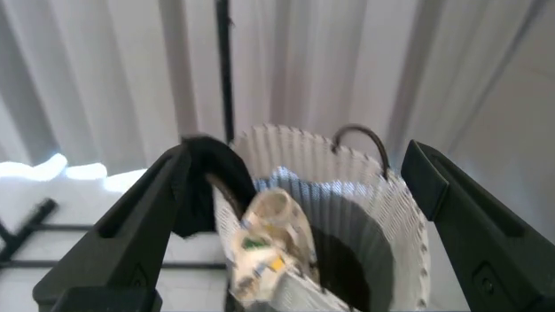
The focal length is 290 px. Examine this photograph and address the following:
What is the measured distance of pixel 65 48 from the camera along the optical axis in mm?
935

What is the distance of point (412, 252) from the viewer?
46.9 centimetres

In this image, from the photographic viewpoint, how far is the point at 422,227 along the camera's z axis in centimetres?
46.4

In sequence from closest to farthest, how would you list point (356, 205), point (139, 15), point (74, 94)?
point (356, 205), point (139, 15), point (74, 94)

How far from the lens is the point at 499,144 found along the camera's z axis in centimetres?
103.0

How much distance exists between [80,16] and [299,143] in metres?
0.795

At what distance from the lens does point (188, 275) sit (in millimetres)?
871

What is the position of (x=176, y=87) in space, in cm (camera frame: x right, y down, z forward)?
(-35.4, -24.2, 100.4)

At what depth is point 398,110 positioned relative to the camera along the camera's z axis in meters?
1.023

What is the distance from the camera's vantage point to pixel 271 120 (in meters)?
1.042

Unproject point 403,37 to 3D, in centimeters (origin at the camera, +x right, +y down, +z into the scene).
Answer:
(38.6, -36.2, 87.3)

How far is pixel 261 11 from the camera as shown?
2.816 ft

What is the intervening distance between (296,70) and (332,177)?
42.8cm

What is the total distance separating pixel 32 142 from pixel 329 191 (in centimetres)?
120.6

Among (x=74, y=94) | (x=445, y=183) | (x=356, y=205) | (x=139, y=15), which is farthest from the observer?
(x=74, y=94)

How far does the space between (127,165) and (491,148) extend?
1.409m

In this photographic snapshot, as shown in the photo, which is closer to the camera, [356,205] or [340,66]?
[356,205]

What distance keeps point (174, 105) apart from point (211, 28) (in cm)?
30.4

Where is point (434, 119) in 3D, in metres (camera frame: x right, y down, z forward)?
(0.595, -0.139, 1.083)

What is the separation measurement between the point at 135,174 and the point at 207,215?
2.520 ft

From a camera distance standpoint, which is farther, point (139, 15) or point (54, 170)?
point (54, 170)

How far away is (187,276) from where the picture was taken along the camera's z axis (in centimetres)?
86.9
